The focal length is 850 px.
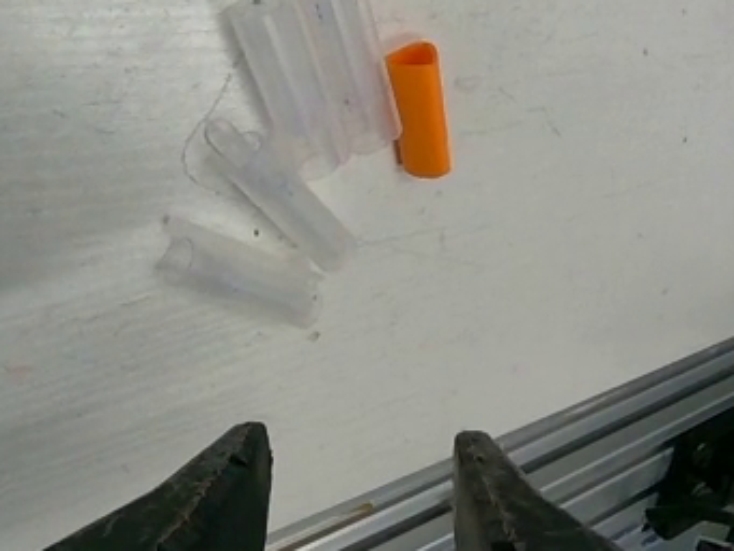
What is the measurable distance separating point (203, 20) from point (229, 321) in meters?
0.072

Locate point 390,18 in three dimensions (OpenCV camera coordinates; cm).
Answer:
(0.6, -5.7, 19.5)

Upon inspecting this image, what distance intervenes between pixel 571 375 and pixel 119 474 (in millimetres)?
168

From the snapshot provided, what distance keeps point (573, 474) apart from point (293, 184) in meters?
0.213

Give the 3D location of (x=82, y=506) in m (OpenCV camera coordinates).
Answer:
(-0.071, 0.058, 0.209)

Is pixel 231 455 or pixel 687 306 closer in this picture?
pixel 231 455

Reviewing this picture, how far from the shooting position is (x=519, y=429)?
30.7cm

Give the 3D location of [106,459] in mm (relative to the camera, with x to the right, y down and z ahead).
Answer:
(-64, 46, 207)

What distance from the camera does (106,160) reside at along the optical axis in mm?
173

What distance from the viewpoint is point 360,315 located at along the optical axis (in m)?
0.233

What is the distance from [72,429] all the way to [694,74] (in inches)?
8.19

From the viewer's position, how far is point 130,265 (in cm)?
18.6

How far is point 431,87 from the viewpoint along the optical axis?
196 mm

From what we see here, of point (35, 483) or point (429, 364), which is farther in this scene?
point (429, 364)

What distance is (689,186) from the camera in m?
0.293

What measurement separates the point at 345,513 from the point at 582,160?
0.135m

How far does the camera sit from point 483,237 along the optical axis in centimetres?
24.6

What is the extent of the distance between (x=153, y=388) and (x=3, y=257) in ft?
0.168

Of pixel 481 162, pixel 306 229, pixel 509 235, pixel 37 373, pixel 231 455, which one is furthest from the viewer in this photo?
pixel 509 235

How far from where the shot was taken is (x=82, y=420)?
19.7 centimetres

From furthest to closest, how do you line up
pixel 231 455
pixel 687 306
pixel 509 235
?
pixel 687 306
pixel 509 235
pixel 231 455

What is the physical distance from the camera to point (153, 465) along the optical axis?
21.6cm

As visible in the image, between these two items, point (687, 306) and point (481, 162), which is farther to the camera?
point (687, 306)
